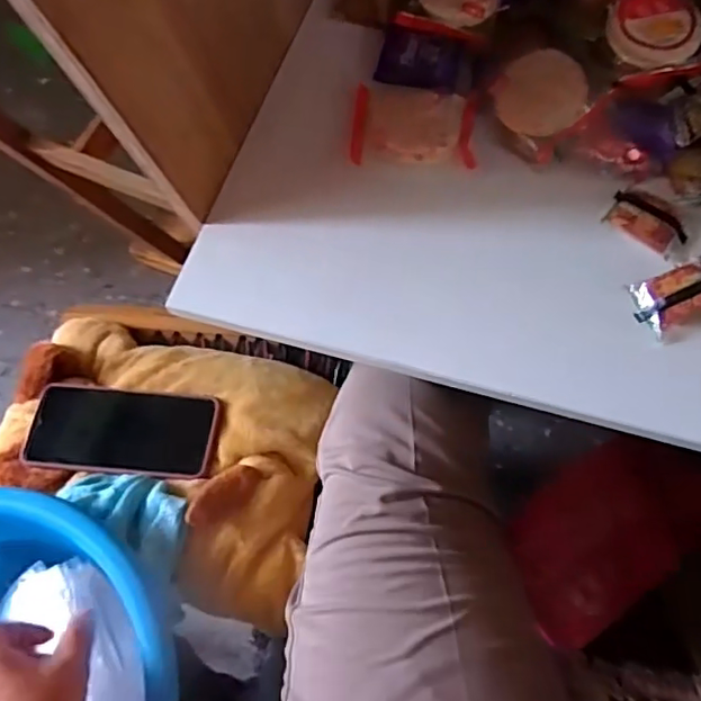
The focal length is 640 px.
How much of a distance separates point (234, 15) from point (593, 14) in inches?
12.70

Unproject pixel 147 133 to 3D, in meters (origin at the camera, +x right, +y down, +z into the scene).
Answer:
(-0.150, -0.163, 0.506)

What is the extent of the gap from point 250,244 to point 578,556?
48.9cm

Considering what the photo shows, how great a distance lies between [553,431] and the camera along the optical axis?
89.4 cm

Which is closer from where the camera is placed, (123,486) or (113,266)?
(123,486)

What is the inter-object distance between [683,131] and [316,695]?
0.525 m

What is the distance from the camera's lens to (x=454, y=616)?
43.1cm

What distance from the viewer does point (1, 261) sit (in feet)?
3.835

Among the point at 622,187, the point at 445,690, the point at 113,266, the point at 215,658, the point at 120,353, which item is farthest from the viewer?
the point at 113,266

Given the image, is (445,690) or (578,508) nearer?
(445,690)

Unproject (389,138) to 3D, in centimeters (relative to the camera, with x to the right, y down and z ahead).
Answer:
(3.7, -19.2, 58.5)

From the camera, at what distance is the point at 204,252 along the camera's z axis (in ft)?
1.882

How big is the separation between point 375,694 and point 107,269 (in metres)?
0.926

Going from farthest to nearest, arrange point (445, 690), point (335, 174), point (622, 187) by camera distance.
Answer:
point (335, 174) > point (622, 187) > point (445, 690)

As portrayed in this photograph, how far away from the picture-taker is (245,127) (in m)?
0.619

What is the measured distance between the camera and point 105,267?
3.760ft

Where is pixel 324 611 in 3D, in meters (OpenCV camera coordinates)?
(-0.017, 0.183, 0.452)

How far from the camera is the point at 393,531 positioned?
1.488ft

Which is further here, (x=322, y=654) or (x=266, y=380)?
(x=266, y=380)

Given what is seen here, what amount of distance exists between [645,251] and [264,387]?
1.167ft

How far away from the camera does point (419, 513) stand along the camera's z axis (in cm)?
45.9

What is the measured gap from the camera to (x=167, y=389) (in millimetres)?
616
